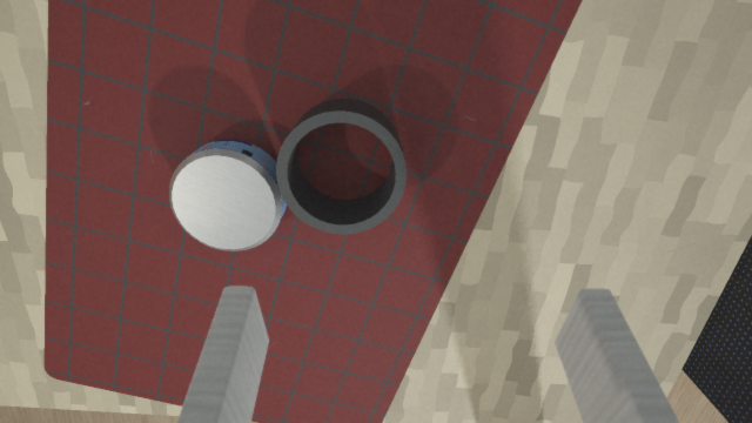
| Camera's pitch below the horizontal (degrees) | 65° |
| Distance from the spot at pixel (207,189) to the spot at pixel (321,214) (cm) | 8.6 centimetres |
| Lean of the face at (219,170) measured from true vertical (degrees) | 90° |
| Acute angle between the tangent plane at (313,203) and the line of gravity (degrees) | 0° |
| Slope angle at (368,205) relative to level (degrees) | 90° |
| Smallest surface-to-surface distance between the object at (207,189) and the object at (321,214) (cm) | 0.6 centimetres |
